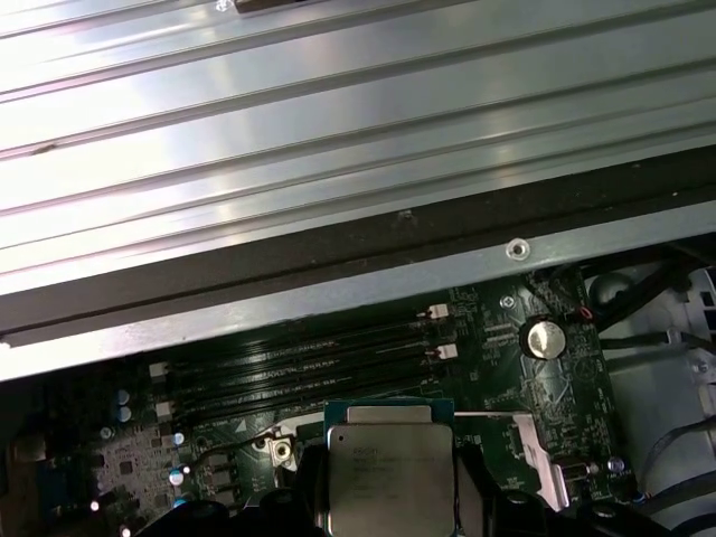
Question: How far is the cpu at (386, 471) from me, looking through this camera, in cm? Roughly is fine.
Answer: About 15 cm.

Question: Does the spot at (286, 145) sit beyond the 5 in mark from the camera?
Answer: Yes.

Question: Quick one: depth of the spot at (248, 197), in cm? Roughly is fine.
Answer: About 28 cm.

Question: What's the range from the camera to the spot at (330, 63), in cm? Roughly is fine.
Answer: About 28 cm.

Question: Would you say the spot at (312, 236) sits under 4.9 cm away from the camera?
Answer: No.

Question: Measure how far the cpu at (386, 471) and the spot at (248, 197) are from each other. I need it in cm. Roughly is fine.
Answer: About 19 cm.

